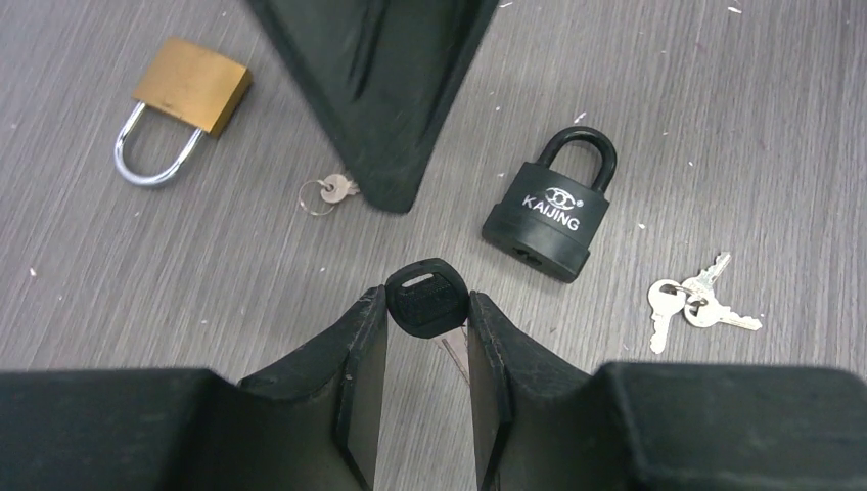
Prompt: What's the distance to the key at (x=667, y=302) from the camera position?
Response: about 9.6 inches

Prompt: Tell me how wide the black padlock at (x=543, y=222) is.
Response: about 2.0 inches

Prompt: Give me the longest visible dimension of the black padlock at (x=543, y=222).
Response: about 3.5 inches

